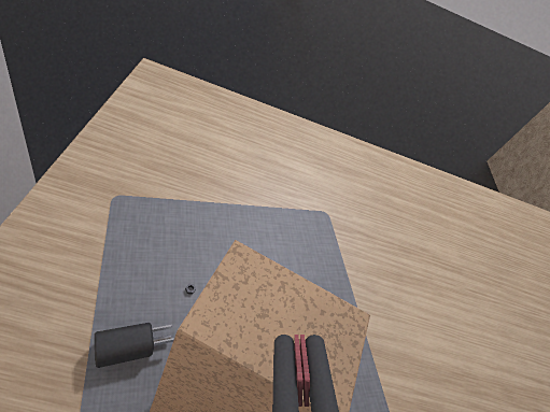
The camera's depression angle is 47°.
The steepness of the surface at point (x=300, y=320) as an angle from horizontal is 0°.
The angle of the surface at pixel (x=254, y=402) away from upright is 0°.
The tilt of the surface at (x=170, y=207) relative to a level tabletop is 0°.
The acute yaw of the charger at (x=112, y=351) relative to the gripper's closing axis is 19°.
